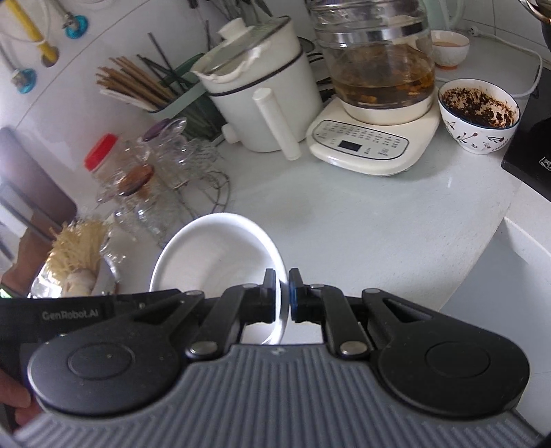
Prompt: What is the true 3D distance from the surface at (280,169) to the surface at (189,48)? Tell me briefly.
Response: About 14.1 inches, straight-line.

Prompt: Find a patterned bowl and give the pixel.
Response: (478,115)

Prompt: how far away is the surface at (471,102) from the camera in this shot
Answer in a sentence.
Response: The depth is 10.8 inches.

Prompt: So how far away from us is the small bowl at (449,47) in this picture? Tell me briefly.
Response: 12.7 inches.

